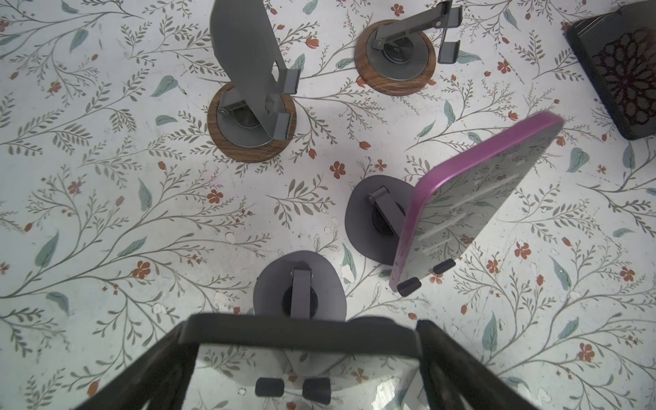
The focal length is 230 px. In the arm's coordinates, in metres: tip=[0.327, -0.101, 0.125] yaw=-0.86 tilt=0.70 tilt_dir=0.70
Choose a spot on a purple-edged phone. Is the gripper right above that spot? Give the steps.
Purple-edged phone: pixel (463, 190)
Spot straight below the gripper: (305, 299)
Error right in the image: about 0.070 m
Error up in the image: about 0.056 m
Image right, in the arm's axes = (cos(yaw), sin(yaw)) = (cos(-0.86), sin(-0.86)) = (0.652, -0.758)
Image up, in the arm's axes = (-sin(yaw), cos(yaw)) = (0.758, 0.652)
Move = error right * image right + error up * image up = 0.070 * (0.652, -0.758) + 0.056 * (0.758, 0.652) = (0.088, -0.017) m
New position = tip + move = (0.327, -0.101) + (0.088, -0.017) = (0.415, -0.118) m
Distance to move = sqrt(0.088^2 + (-0.017)^2) = 0.090 m
Lined up (within 0.02 m)? 0.090 >= 0.02, so no
